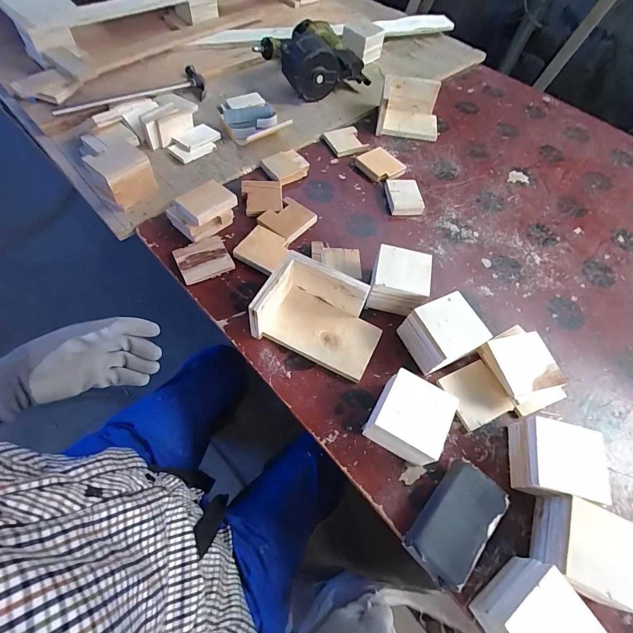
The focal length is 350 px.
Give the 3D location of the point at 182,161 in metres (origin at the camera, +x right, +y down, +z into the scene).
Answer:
(-0.284, -0.329, 0.746)

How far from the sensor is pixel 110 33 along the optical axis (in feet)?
2.472

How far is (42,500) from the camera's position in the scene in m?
0.237

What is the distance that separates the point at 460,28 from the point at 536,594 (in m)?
2.525

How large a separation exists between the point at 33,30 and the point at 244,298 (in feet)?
2.394

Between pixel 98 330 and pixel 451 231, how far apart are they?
66.0 centimetres

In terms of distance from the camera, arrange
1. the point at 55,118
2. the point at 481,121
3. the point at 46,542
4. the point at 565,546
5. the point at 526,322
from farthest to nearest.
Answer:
the point at 481,121 > the point at 55,118 > the point at 526,322 > the point at 565,546 > the point at 46,542

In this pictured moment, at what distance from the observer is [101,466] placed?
0.306m

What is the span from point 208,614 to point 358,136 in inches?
36.76

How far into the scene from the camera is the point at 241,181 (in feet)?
2.391

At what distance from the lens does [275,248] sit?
0.646 metres

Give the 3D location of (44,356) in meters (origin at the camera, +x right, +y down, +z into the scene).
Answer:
(-0.288, 0.043, 0.374)

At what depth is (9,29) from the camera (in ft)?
2.467

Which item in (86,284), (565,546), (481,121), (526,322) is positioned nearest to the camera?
(565,546)

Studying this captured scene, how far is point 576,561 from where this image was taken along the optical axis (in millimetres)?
405

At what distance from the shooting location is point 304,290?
23.92 inches

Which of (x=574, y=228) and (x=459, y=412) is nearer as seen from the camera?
(x=459, y=412)

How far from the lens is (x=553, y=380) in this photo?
52.1cm

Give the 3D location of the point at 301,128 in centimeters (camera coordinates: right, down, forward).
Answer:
(-3.7, -45.4, 85.0)

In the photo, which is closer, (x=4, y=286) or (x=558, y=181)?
(x=558, y=181)

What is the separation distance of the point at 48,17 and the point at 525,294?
1108 mm

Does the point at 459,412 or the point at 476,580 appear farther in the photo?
the point at 459,412

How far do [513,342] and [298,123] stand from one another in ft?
2.284
